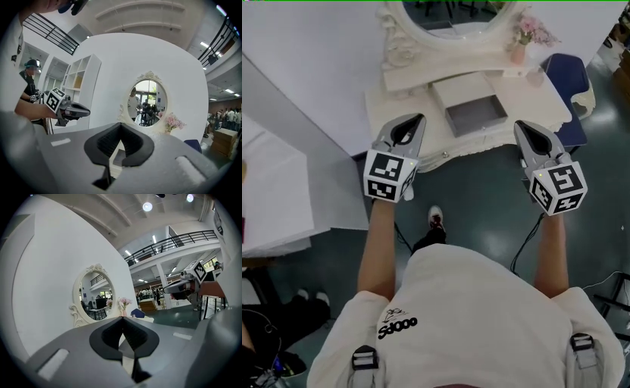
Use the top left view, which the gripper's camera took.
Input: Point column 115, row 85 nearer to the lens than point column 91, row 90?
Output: Yes.
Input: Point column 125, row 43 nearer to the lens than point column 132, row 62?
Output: No.
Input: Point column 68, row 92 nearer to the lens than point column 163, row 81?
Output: No.
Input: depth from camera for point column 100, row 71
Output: About 98 cm.
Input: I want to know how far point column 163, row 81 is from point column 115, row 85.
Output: About 62 cm.
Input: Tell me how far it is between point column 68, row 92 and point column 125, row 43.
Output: About 160 cm.
